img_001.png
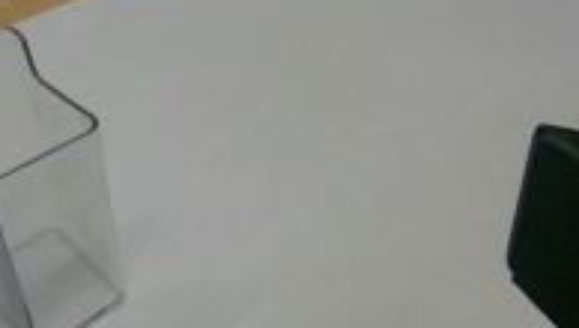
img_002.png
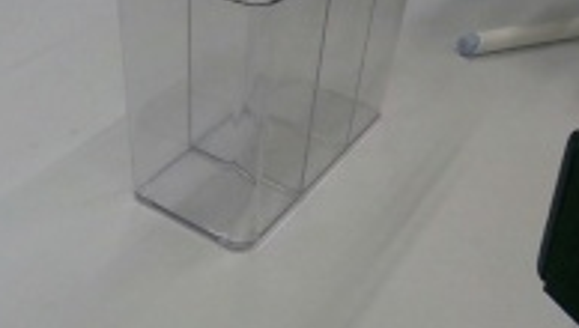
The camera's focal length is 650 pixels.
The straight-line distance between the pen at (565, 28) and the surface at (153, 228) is 29 cm.
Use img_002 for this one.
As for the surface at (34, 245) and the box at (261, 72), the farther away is the surface at (34, 245).
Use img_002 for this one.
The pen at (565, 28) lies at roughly 42 cm from the camera.
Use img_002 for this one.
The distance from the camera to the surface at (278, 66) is 21 cm.
